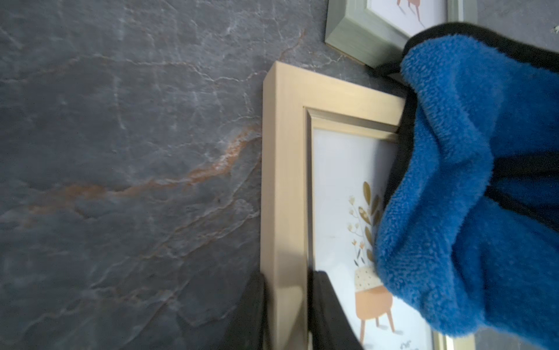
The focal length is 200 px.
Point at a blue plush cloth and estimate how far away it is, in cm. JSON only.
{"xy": [468, 259], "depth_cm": 9.6}
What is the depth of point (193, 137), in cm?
9.4
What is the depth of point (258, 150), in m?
0.10
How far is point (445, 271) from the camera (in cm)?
9.2
